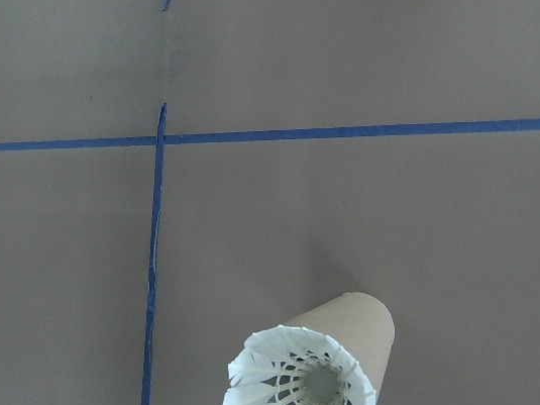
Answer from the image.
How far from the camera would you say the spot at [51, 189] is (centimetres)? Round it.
54
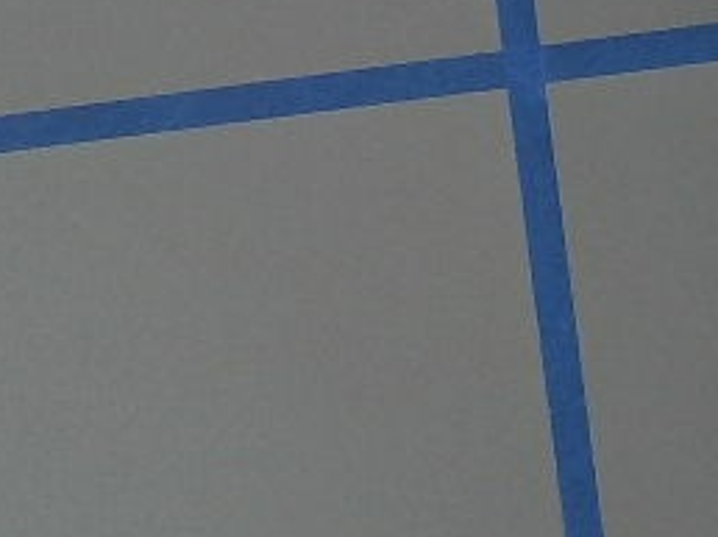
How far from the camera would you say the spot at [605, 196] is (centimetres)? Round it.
35
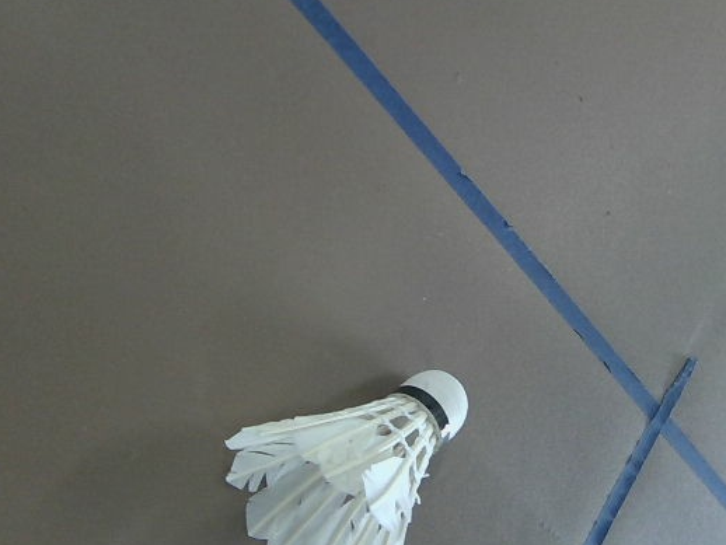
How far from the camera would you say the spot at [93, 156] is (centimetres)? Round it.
21
